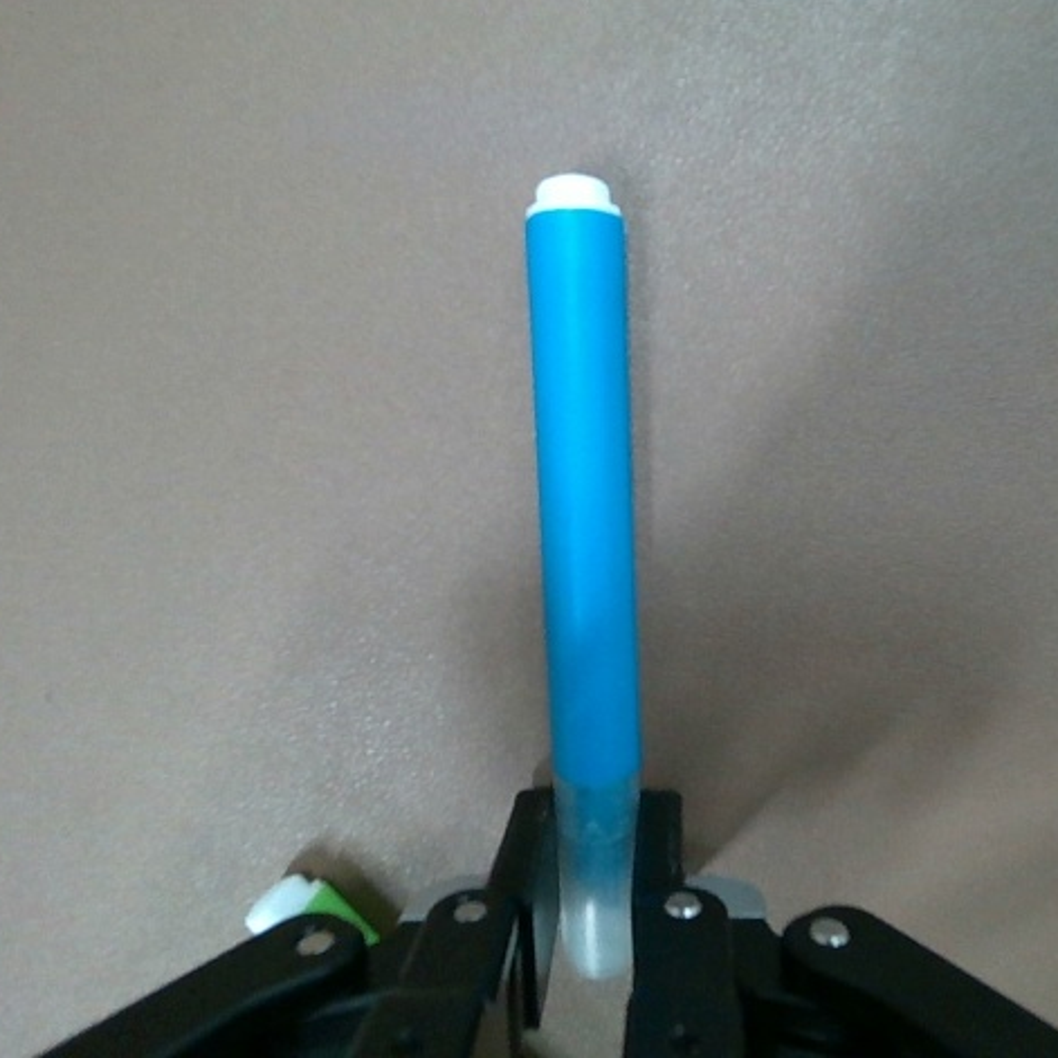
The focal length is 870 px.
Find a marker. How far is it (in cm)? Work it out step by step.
Pixel: (585, 495)
Opposite edges: (574, 175), (598, 975)
Apparent size = √((598 − 574)² + (975 − 175)²) = 800 px
Actual size ≈ 12.7 cm
Depth = focal length × actual size ÷ apparent size = 870 × 12.7 ÷ 800 = 13.8 cm
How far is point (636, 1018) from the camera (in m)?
0.09
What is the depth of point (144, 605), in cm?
15.5
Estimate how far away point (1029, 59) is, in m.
0.14
